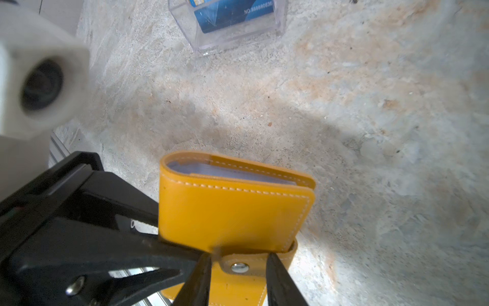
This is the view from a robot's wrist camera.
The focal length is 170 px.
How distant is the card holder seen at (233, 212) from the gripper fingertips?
About 0.033 m
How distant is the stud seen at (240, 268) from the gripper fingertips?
About 0.004 m
